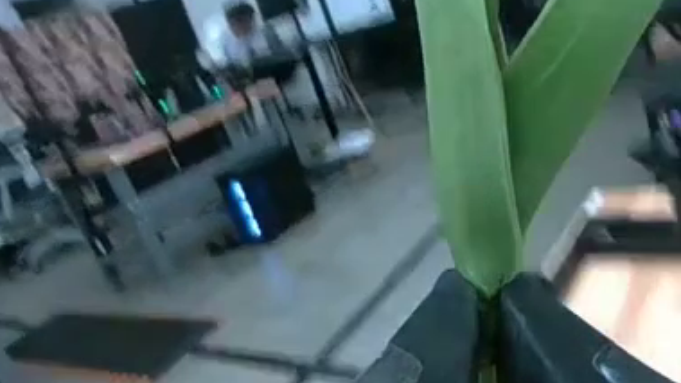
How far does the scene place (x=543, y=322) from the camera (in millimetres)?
78

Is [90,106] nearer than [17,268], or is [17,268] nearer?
[90,106]

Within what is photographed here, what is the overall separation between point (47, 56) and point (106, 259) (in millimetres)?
1222

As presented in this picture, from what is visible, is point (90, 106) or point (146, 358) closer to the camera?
point (146, 358)

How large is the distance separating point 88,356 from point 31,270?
6.759 feet

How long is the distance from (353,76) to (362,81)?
0.102m

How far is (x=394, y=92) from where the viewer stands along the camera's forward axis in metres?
5.784

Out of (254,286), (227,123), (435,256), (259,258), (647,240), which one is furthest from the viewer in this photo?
(227,123)

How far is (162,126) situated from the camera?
353.3 centimetres

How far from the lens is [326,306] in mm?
2632

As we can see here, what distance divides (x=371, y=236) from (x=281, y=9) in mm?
1731

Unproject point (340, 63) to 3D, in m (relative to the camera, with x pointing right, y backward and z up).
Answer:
(0.020, -5.566, 1.201)

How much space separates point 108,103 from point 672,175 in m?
3.768

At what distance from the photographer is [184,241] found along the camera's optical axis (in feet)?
12.924

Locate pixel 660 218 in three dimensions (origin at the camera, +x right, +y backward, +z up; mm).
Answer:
(410, -694, -35)

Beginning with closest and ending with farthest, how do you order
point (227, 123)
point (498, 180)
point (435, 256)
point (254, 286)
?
point (498, 180), point (435, 256), point (254, 286), point (227, 123)

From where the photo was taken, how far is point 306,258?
10.492 ft

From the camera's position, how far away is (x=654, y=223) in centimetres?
68.7

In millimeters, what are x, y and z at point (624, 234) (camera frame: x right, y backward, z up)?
(359, -692, -55)

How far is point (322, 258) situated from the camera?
3129mm

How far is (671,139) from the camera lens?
17.32 inches

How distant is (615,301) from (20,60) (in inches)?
147.10
